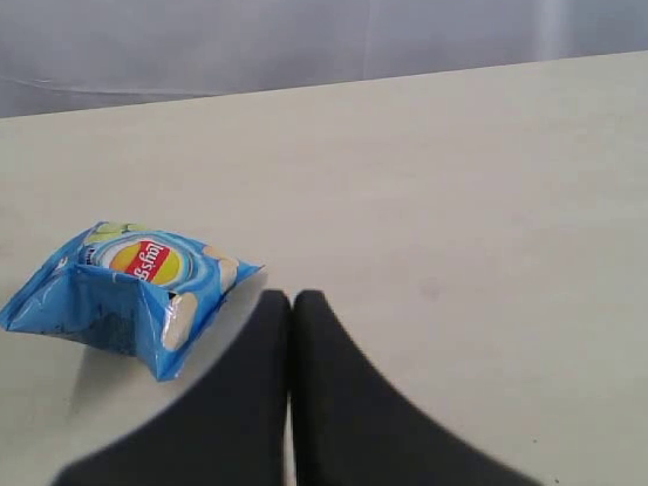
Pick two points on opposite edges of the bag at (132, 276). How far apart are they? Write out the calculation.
Real size ≈ 7.5 cm
Edge pixels: (109, 350), (147, 231)
Size in the image = √((147 - 109)² + (350 - 231)²) = 125 px
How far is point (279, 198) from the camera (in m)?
0.479
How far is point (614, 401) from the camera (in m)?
0.292
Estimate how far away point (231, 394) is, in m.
0.076
